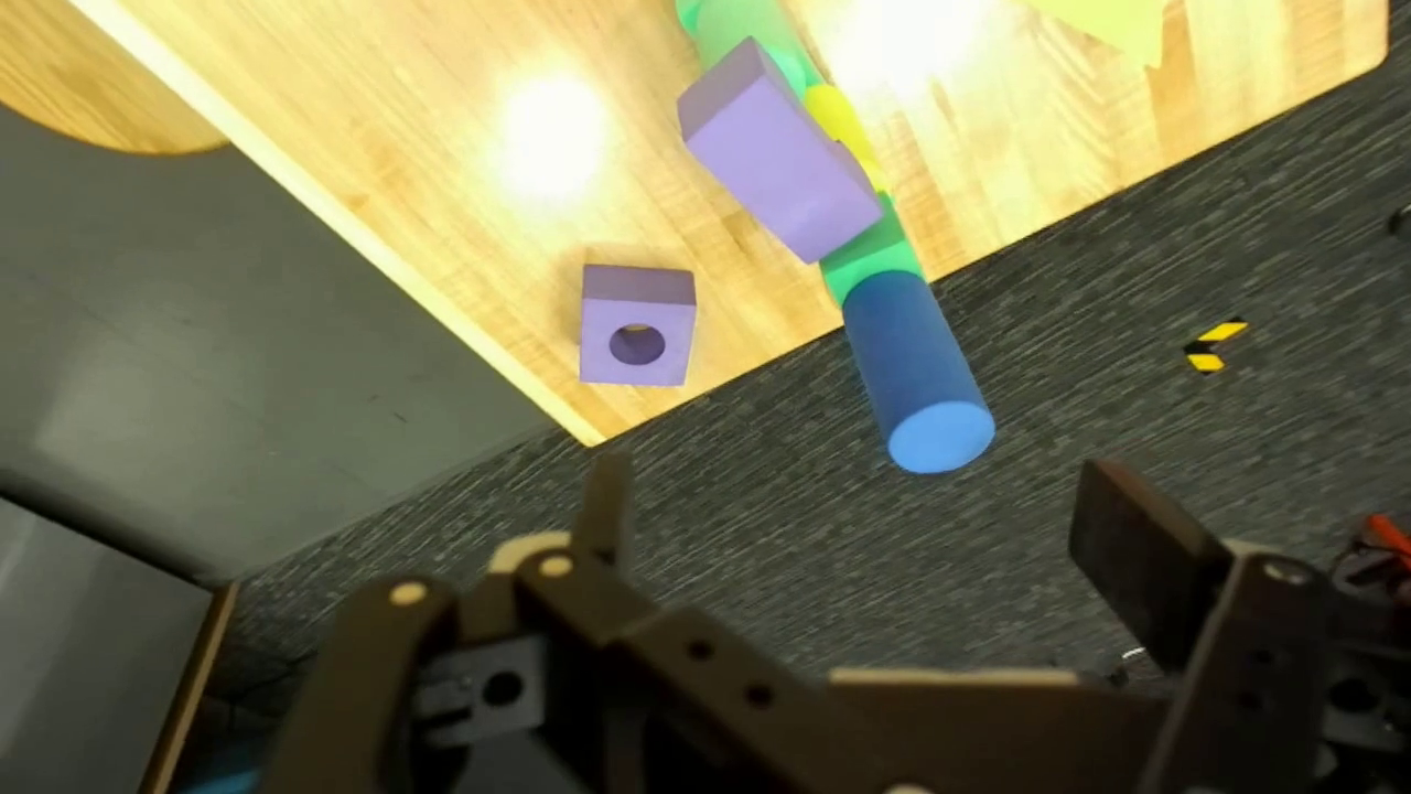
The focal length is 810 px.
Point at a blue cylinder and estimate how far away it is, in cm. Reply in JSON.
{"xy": [923, 393], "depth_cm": 28.4}
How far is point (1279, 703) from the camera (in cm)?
8.3
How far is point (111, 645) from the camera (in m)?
2.084
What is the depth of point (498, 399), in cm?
202.0
